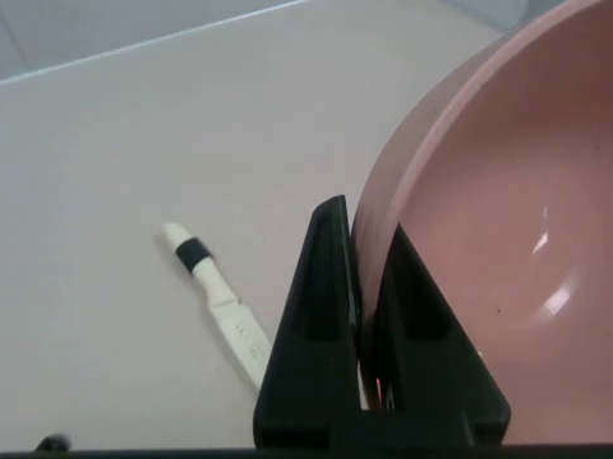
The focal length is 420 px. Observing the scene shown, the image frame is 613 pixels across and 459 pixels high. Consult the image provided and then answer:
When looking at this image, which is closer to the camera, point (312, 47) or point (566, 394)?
point (566, 394)

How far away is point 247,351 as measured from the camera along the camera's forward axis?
0.297 meters

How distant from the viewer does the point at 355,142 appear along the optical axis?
0.470m

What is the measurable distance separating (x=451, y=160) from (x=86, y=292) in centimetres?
29.6

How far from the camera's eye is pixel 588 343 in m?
0.149

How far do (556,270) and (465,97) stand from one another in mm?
101

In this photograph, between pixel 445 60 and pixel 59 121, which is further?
pixel 445 60

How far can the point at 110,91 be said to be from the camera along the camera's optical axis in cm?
49.7

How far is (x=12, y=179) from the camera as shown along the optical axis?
397 millimetres

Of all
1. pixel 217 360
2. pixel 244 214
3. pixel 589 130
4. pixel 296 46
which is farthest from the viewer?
pixel 296 46

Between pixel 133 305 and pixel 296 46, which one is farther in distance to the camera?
pixel 296 46

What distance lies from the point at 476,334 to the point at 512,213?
46 millimetres

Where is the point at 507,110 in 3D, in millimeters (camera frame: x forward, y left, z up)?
(126, -62, 37)

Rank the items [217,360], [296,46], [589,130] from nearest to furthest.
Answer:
[589,130] → [217,360] → [296,46]

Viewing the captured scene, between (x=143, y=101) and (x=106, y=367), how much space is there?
1.052ft

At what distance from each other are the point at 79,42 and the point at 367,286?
1.835 feet

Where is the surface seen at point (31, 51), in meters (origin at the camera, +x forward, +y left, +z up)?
(0.485, 0.312, 0.202)

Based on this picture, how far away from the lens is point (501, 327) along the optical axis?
152mm

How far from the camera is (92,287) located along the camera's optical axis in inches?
12.85

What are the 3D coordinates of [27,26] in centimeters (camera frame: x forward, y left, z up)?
(46.6, 30.4, 22.2)

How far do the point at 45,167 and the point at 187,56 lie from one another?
243mm

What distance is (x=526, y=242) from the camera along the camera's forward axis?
0.498 ft

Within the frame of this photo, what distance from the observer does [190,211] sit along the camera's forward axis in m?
0.385
